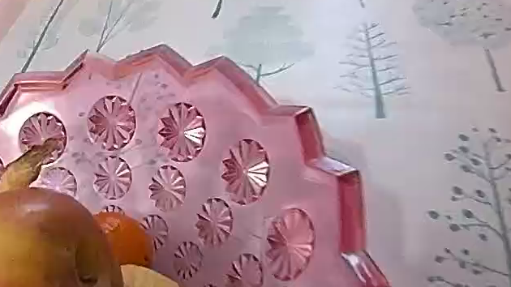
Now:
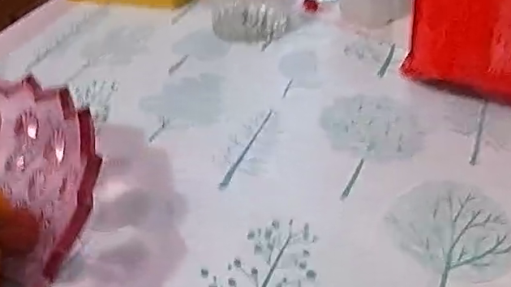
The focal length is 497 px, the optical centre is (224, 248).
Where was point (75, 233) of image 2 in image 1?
[349, 217]
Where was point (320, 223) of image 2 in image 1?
[499, 122]
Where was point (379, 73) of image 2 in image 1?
out of view
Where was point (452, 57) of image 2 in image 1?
out of view
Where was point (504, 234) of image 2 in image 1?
out of view
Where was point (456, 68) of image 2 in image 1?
out of view
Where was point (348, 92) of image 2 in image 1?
out of view
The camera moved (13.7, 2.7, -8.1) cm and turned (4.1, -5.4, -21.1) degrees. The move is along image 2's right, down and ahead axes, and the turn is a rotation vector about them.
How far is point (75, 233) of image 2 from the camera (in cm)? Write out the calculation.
In image 1: (349, 217)
Lens distortion: too large to triangulate
Depth: about 24.6 cm
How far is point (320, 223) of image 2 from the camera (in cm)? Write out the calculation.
In image 1: (499, 122)
Lens distortion: too large to triangulate
Depth: about 32.2 cm
